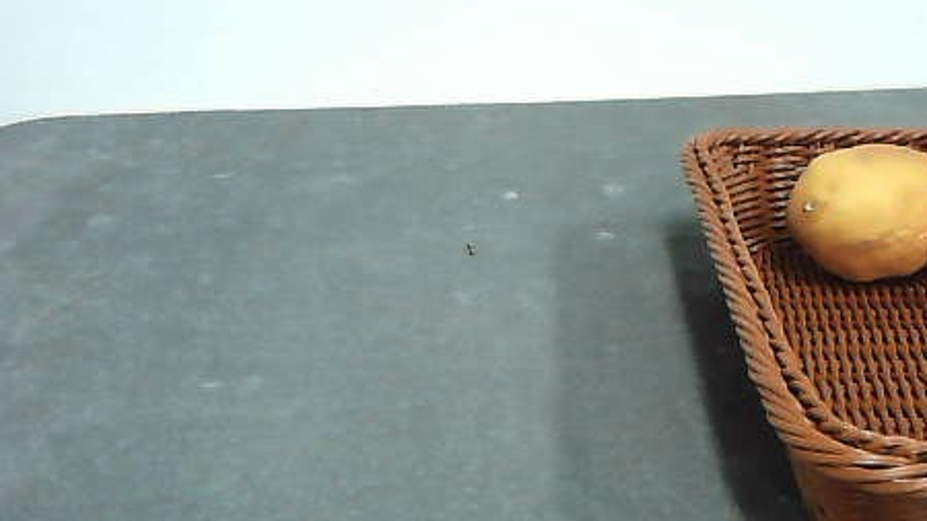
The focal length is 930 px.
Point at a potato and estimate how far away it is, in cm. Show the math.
Location: (876, 209)
Opposite edges: (877, 145), (877, 279)
Size in pixels = 279 − 145 = 134 px
Actual size ≈ 6.2 cm
Depth = focal length × actual size / size in pixels = 930 × 6.2 / 134 = 43.0 cm
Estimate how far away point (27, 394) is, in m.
0.387
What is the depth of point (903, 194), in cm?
42.3
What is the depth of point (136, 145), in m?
0.658
